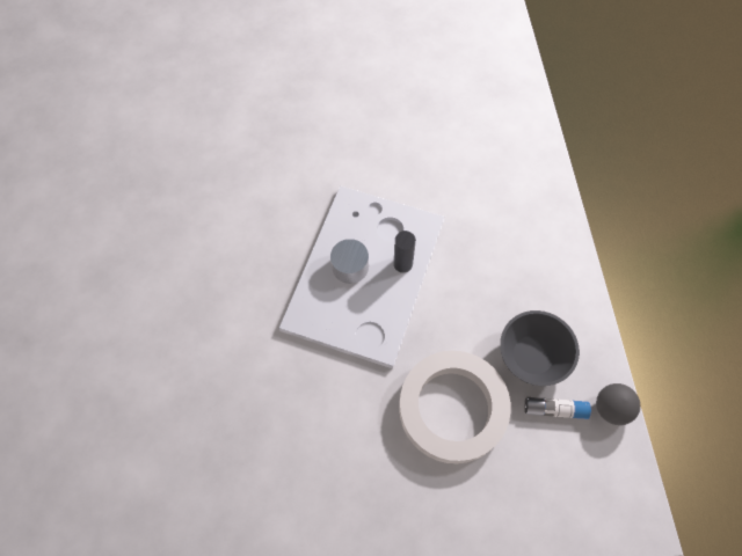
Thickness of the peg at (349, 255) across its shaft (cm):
4.3
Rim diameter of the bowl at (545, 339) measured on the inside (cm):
7.6
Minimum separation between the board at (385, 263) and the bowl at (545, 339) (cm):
10.2
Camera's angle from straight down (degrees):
24
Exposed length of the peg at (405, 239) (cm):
6.1
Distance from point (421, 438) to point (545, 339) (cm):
17.9
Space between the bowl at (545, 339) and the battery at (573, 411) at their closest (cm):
1.5
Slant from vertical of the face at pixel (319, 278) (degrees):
90
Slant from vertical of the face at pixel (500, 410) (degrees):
90
